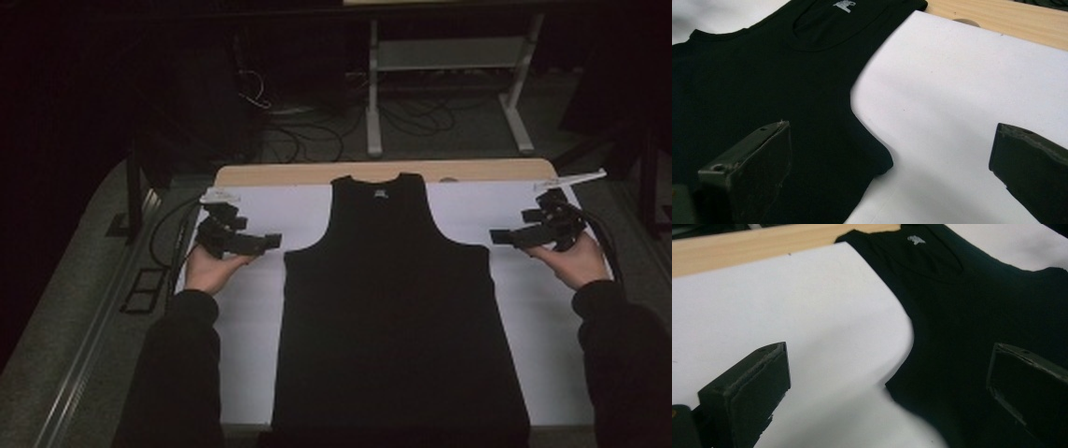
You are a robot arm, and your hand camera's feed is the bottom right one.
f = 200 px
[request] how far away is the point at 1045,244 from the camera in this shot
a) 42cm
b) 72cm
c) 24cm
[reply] a
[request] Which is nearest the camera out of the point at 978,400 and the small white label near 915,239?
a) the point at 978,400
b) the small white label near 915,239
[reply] a
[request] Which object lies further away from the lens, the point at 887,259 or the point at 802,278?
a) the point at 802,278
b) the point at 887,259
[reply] b
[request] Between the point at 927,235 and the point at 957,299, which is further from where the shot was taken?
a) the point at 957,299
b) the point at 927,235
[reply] b
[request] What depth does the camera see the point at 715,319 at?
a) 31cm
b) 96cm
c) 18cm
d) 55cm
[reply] c
